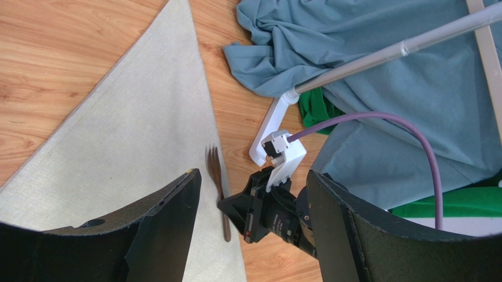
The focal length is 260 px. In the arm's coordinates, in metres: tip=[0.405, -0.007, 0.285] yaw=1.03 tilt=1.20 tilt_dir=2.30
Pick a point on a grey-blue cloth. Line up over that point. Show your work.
Grey-blue cloth: at (282, 35)
Spot straight below the gripper: (136, 189)
Error right in the picture ≈ 0.227 m
Error up in the picture ≈ 0.314 m
Picture right, in the arm's axes = (cos(yaw), sin(yaw)) = (cos(1.03), sin(1.03)) = (0.515, 0.857)
Picture up, in the arm's axes = (-sin(yaw), cos(yaw)) = (-0.857, 0.515)
Move = error right × picture right + error up × picture up = 0.227 × (0.515, 0.857) + 0.314 × (-0.857, 0.515) = (-0.152, 0.356) m
New position = tip + move = (0.405, -0.007) + (-0.152, 0.356) = (0.253, 0.349) m
Distance to move = √((-0.152)² + 0.356²) = 0.387 m
Lined up before moving (within 0.02 m)? 0.387 ≥ 0.02, so no
